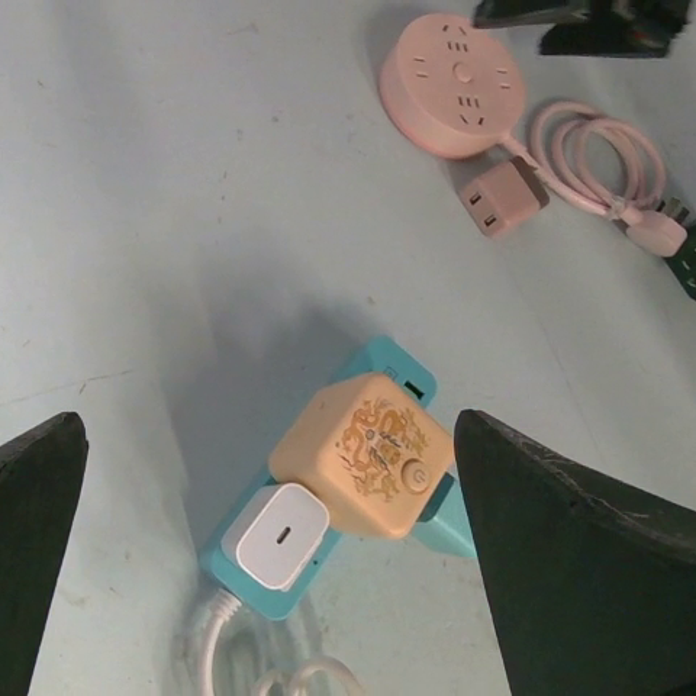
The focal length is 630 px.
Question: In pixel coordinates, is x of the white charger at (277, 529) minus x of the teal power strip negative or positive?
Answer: Negative.

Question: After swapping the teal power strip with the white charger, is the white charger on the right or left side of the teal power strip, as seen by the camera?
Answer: Right.

